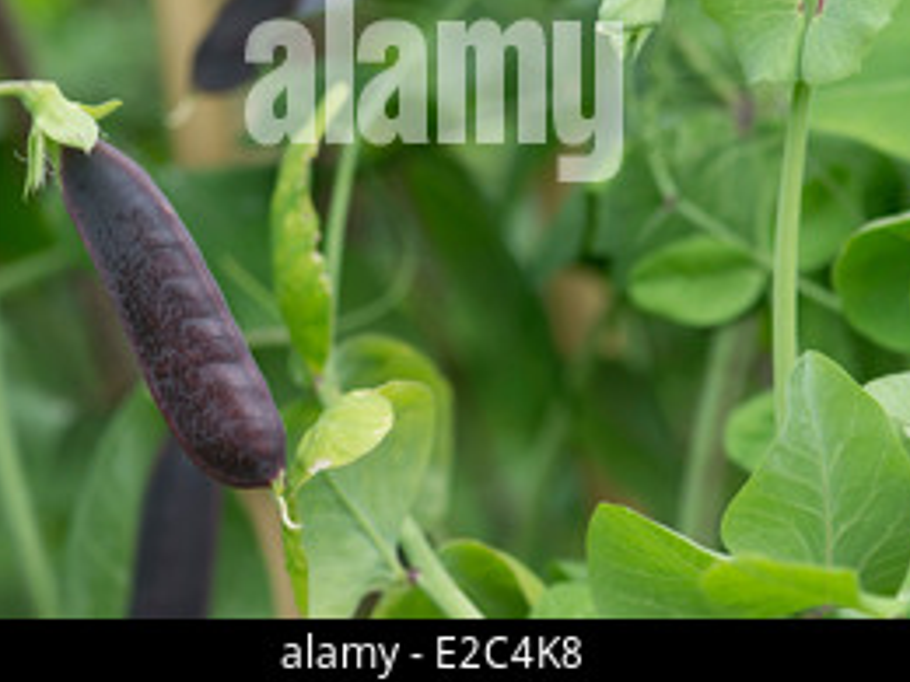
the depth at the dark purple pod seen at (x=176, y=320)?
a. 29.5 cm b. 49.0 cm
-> b
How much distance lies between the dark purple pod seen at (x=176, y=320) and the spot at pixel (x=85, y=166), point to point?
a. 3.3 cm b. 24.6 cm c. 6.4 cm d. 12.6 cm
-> a
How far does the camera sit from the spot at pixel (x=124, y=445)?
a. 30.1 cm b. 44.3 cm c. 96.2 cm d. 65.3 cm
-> d
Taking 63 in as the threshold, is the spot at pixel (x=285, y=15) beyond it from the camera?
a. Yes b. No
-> b
